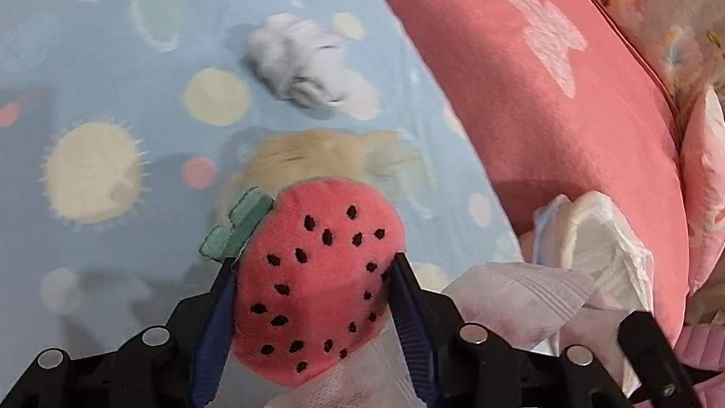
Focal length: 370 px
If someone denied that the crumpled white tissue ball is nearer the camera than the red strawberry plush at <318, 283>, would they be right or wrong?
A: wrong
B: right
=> B
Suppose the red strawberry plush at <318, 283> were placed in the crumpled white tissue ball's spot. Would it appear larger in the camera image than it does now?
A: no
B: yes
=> A
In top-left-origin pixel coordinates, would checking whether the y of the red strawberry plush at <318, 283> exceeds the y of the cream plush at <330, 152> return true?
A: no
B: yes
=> B
